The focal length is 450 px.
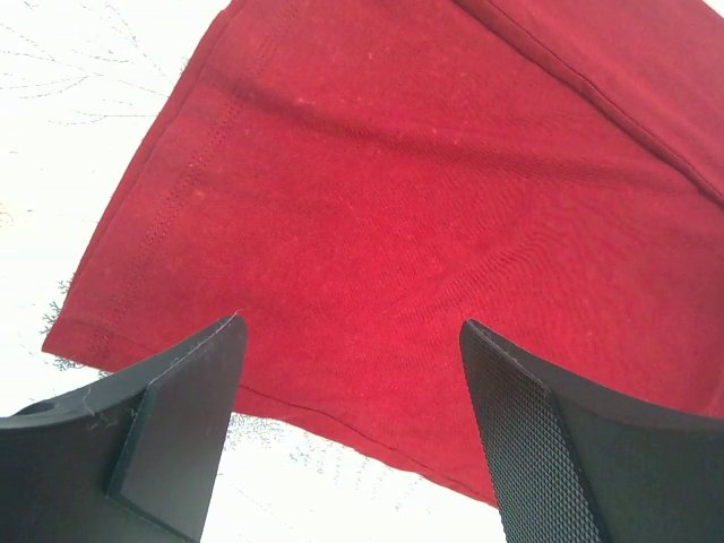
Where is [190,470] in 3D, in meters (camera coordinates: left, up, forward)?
(0.038, -0.046, 0.104)

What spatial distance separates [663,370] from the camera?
321 millimetres

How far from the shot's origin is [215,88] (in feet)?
0.75

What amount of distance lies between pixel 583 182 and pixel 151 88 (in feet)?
0.87

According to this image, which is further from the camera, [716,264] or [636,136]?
[716,264]

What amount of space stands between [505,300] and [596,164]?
111mm

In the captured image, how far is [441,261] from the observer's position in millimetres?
269

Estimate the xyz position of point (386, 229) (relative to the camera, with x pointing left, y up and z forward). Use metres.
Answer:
(-0.019, 0.027, 0.258)

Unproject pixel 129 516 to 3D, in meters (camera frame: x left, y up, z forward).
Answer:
(0.039, -0.042, 0.077)

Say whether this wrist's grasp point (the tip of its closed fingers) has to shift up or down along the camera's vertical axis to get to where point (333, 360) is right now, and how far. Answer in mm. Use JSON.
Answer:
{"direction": "down", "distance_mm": 30}

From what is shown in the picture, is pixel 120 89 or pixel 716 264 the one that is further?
pixel 716 264

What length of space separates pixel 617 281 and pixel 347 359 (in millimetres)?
197

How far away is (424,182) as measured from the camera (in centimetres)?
26.2

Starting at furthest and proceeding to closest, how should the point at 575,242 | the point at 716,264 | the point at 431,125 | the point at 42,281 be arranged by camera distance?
1. the point at 716,264
2. the point at 575,242
3. the point at 431,125
4. the point at 42,281

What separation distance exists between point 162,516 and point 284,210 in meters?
0.17

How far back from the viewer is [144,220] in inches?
8.84

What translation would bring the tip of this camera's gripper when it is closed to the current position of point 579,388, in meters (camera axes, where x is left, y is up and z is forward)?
(-0.047, -0.004, -0.062)

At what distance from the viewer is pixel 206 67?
0.747ft

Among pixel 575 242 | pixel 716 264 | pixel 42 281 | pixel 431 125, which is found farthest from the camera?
pixel 716 264

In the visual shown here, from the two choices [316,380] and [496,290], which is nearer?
[316,380]

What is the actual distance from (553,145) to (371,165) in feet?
0.41

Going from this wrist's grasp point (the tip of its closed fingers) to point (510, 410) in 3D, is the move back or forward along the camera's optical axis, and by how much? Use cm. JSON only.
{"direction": "back", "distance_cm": 4.8}

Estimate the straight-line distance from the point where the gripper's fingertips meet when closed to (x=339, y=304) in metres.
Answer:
0.10

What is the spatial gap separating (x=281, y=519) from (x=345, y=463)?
0.159 feet

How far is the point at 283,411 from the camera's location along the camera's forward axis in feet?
0.82

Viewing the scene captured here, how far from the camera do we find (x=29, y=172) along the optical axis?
211 millimetres

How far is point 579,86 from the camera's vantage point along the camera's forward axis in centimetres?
28.5
